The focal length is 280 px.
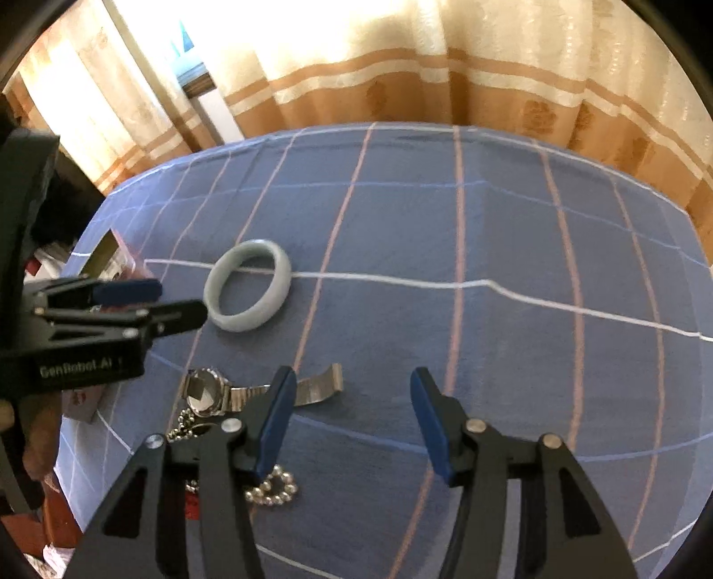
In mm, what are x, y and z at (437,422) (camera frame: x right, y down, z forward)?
(29, 38, 79)

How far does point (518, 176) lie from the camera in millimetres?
180

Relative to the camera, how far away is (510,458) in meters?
0.062

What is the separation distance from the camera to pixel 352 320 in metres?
0.161

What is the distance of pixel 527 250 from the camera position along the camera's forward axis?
0.152 metres

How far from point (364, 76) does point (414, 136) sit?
38.3 cm

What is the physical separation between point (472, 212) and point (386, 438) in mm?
157

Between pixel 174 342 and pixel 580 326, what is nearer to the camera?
pixel 580 326

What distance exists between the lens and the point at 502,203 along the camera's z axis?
17.1 centimetres

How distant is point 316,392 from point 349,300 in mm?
59

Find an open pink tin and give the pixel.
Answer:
(112,252)

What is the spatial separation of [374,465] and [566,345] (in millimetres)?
129

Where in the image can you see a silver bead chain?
(272, 488)

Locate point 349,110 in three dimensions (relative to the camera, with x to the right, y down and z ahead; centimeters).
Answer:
(0.1, -43.9, 50.8)

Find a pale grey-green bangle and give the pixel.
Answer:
[241,323]

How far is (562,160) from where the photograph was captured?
0.585ft

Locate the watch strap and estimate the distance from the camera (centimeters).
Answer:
(321,388), 14.6 centimeters

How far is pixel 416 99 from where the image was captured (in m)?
0.484

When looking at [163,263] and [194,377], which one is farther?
[163,263]

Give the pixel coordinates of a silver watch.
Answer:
(203, 393)

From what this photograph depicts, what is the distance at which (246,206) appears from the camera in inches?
9.36

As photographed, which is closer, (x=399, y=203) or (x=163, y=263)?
(x=399, y=203)
